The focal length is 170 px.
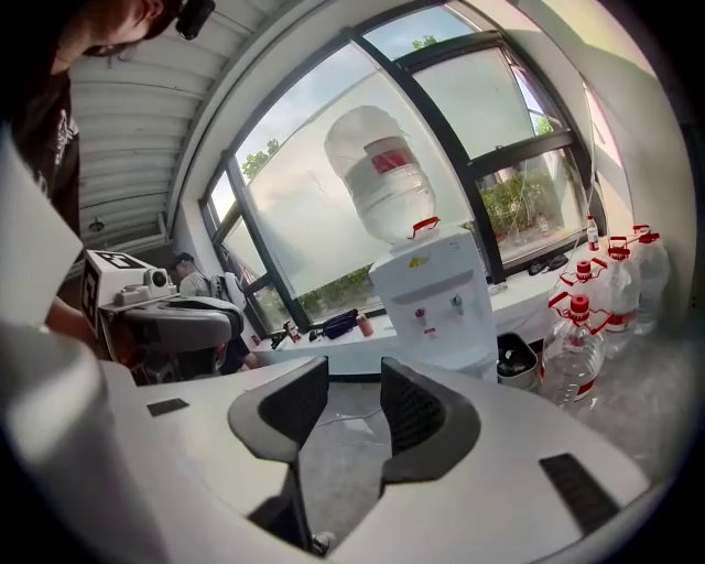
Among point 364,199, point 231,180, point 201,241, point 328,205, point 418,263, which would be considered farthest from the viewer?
point 201,241

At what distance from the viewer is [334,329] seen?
1.262 meters

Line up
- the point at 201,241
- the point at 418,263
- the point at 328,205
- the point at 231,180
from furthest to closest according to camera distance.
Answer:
the point at 201,241 → the point at 231,180 → the point at 328,205 → the point at 418,263

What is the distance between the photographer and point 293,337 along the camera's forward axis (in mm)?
1486

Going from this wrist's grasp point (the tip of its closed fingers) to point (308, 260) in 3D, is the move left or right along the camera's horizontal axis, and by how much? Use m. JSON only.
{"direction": "left", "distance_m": 0.387}

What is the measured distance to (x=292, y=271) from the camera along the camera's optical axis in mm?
1568

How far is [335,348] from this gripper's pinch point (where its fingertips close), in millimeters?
1139

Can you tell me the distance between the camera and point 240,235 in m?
1.767

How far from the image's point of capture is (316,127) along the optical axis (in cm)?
100.7

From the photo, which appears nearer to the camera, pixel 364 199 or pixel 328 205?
pixel 364 199

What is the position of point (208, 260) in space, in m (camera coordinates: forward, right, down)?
(1.813, -1.929, -0.240)

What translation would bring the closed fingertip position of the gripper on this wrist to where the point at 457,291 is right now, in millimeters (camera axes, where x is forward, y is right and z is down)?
(322, 303, -16)

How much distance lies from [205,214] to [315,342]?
2.383m

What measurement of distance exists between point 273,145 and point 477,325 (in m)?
1.896

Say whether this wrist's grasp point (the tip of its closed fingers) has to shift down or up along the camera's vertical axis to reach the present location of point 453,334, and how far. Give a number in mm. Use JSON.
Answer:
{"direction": "down", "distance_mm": 131}

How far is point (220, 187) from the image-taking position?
1.651 meters

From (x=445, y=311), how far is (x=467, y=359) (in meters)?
0.199

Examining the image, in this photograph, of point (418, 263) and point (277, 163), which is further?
point (277, 163)

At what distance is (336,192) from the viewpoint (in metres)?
1.144

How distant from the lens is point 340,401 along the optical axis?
1048 mm

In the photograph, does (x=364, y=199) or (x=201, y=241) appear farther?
(x=201, y=241)

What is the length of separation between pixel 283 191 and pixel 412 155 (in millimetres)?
1249

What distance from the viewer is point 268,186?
1.352 m

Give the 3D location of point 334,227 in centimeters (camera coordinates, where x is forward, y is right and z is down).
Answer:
(124.8, -14.7, -39.3)

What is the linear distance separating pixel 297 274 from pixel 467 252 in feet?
4.712

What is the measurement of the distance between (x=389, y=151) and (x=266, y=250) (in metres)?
1.507

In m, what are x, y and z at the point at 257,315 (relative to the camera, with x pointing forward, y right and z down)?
(2.130, -1.351, 0.522)
